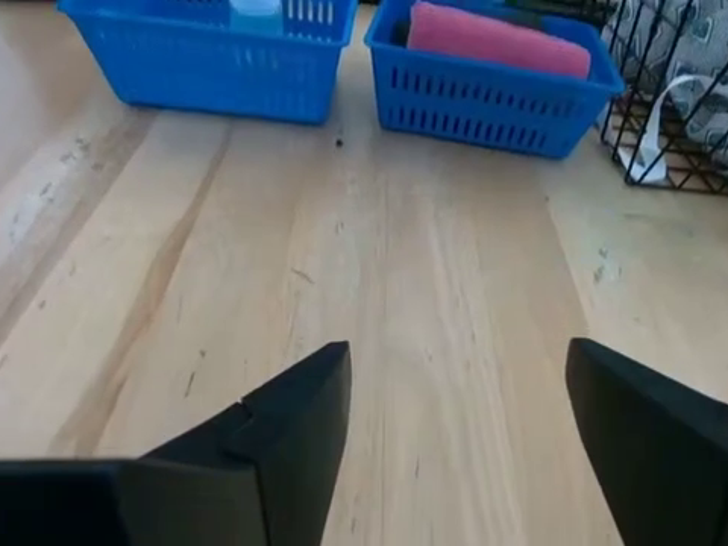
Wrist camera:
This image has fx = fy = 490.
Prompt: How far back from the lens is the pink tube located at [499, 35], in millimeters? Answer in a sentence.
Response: The pink tube located at [499, 35] appears at a camera distance of 272mm.

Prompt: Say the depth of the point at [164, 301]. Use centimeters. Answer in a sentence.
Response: Measured from the camera, the point at [164, 301] is 20.8cm away.

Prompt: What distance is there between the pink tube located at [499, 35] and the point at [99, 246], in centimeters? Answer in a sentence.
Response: The segment joining the pink tube located at [499, 35] and the point at [99, 246] has a length of 23.3cm.

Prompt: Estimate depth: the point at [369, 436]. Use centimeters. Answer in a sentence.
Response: The distance between the lens and the point at [369, 436] is 17.2cm.

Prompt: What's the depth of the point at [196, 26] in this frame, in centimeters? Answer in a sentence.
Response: The range from the camera to the point at [196, 26] is 26.4cm.

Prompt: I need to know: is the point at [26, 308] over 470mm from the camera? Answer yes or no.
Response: No

